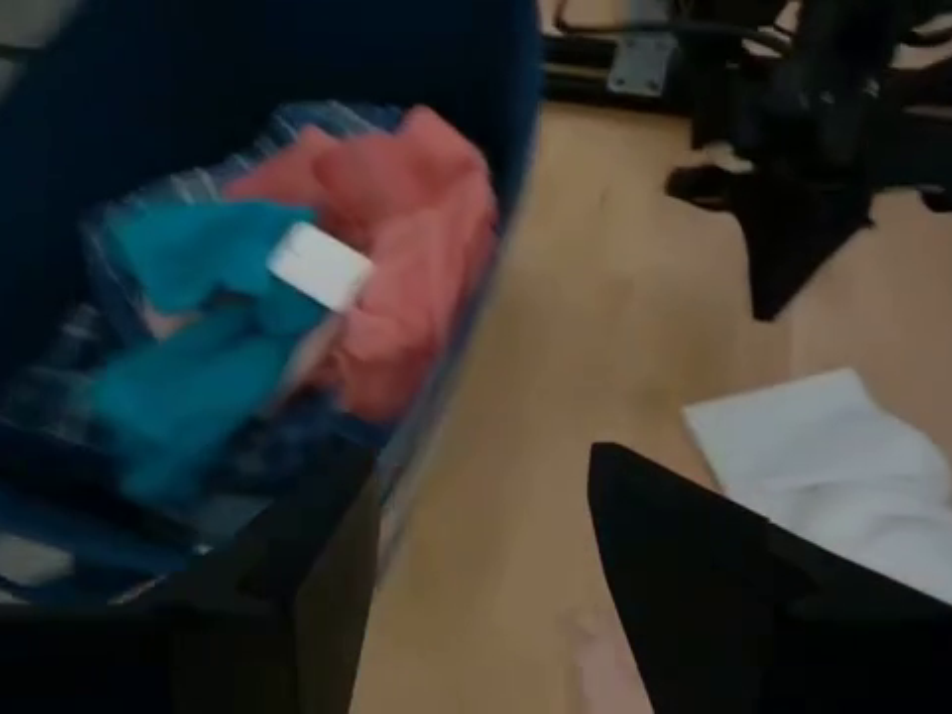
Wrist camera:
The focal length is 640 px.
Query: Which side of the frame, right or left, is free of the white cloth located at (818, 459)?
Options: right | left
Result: left
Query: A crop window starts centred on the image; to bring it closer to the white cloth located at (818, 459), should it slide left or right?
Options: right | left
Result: right
